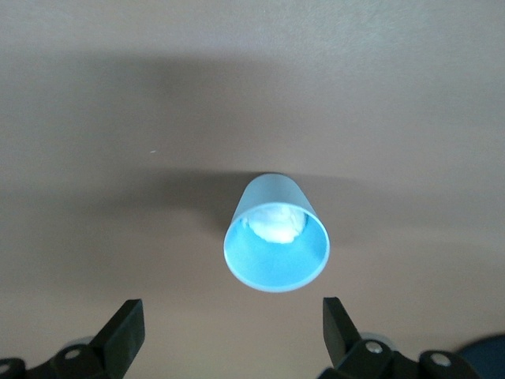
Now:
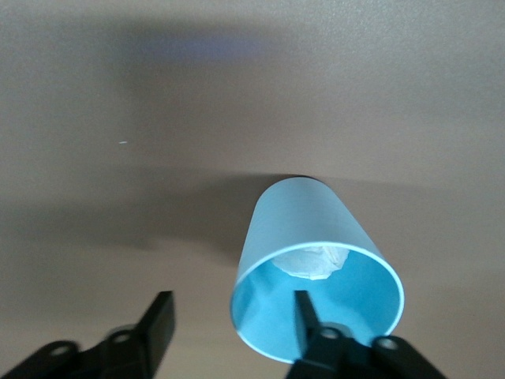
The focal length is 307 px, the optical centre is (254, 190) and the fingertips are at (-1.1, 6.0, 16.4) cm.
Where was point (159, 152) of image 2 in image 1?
[178, 158]
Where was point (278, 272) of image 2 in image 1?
[259, 239]
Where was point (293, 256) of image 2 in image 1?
[267, 225]
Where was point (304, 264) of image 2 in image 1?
[276, 232]
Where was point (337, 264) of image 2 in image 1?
[298, 232]
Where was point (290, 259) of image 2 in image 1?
[266, 228]
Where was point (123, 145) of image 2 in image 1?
[153, 154]
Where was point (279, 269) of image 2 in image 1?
[259, 237]
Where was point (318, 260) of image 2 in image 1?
[285, 229]
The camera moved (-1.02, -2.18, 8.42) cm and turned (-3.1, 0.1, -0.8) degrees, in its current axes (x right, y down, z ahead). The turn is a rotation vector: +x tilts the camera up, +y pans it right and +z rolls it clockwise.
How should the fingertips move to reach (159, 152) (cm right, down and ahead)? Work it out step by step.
Same point in image 1: (178, 158)
Lens distortion: small
Without the rotation = (178, 158) rotated by (3.1, -0.1, 0.8) degrees = (177, 140)
Shift in x = 177 - 159 = 18 px
Pixels from centre = 177 - 254 = -77 px
Depth = (focal length × move right - pixels from centre × move ahead) / shift = (307 × (-1.02) - (-77) × 8.42) / 18 = (-313.14 - (-648.34)) / 18 = 335.2 / 18 = 18.6 cm
Right of the camera = (x - centre x) × depth / focal length = (159 - 254) × 18.6 / 307 = -5.8 cm
Down from the camera = (y - centre y) × depth / focal length = (152 - 190) × 18.6 / 307 = -2.3 cm
From the fingertips = (right, down, depth) - fingertips = (-5.8, -2.3, 18.6) - (-1.1, 6.0, 16.4) = (-4.7, -8.3, 2.2) cm
Would closing now pinch that exact spot? no
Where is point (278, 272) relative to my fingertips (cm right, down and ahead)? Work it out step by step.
Same point in image 1: (259, 239)
Lens distortion: small
Without the rotation = (259, 239) rotated by (3.1, -0.1, 0.8) degrees = (258, 222)
Shift in y = 222 - 272 = -50 px
Pixels from centre = 222 - 190 = 32 px
Depth = (focal length × move down - pixels from centre × move ahead) / shift = (307 × (-2.18) - 32 × 8.42) / (-50) = (-669.26 - 269.44) / (-50) = -938.7 / (-50) = 18.8 cm
Right of the camera = (x - centre x) × depth / focal length = (278 - 254) × 18.8 / 307 = 1.5 cm
Down from the camera = (y - centre y) × depth / focal length = (272 - 190) × 18.8 / 307 = 5.0 cm
From the fingertips = (right, down, depth) - fingertips = (1.5, 5.0, 18.8) - (-1.1, 6.0, 16.4) = (2.6, -1.0, 2.4) cm
Would closing now pinch that exact spot? no
